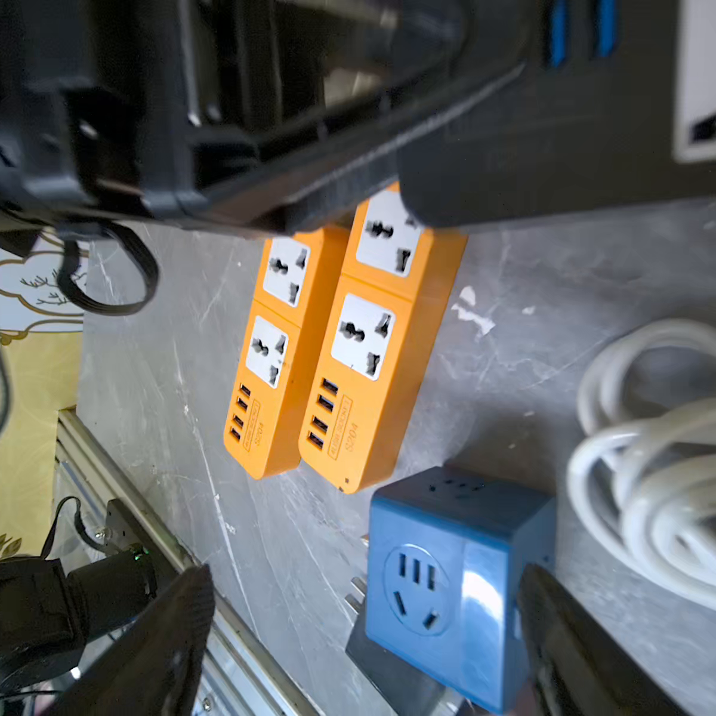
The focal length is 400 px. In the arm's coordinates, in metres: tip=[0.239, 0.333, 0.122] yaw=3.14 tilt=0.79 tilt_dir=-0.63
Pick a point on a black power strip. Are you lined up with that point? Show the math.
Black power strip: pixel (547, 135)
Spot straight below the gripper: (519, 473)
Gap right in the picture ≈ 0.037 m
Gap up in the picture ≈ 0.093 m
Picture right, in the arm's axes = (cos(yaw), sin(yaw)) = (cos(3.14), sin(3.14)) = (-1.000, 0.002)
Picture up, in the arm's axes = (-sin(yaw), cos(yaw)) = (-0.002, -1.000)
Move = gap right × picture right + gap up × picture up = 0.037 × (-1.000, 0.002) + 0.093 × (-0.002, -1.000) = (-0.037, -0.093) m
New position = tip + move = (0.239, 0.333) + (-0.037, -0.093) = (0.202, 0.240) m
Distance to move = √((-0.037)² + (-0.093)²) = 0.100 m
Lined up (within 0.02 m)? 0.100 ≥ 0.02, so no
